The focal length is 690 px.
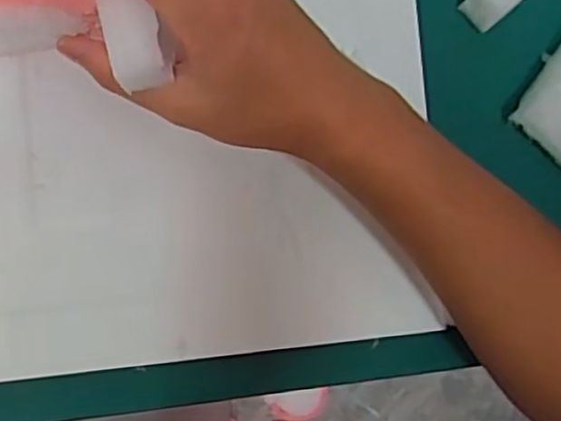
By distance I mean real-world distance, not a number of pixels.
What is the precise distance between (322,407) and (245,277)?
0.920 meters

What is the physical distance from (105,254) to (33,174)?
5.3 centimetres

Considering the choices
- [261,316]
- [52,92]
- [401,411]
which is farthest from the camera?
[401,411]

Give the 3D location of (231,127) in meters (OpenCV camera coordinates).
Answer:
(-0.021, -0.035, 0.291)

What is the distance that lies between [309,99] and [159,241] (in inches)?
4.33

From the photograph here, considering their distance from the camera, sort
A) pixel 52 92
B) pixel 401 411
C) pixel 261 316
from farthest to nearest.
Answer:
pixel 401 411, pixel 261 316, pixel 52 92

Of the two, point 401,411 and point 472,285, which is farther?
point 401,411

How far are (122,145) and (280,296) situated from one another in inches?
4.33

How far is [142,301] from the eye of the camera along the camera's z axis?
33.7 cm

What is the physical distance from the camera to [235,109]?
0.935 ft

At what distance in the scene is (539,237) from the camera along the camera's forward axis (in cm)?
34.0

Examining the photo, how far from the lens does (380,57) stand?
380 mm

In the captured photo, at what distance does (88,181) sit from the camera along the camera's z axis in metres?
0.328

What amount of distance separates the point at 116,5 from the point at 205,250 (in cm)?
14.0

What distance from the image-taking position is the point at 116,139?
33.1 centimetres

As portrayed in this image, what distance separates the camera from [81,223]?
1.075ft

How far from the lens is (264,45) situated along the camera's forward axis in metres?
0.265

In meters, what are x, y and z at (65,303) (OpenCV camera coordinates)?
(-0.104, 0.046, 0.324)

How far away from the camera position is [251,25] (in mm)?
260

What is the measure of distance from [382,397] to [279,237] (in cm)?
96.6

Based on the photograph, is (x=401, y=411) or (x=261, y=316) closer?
(x=261, y=316)

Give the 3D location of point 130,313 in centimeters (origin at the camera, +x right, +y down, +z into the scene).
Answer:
(-7.4, 5.1, 33.4)
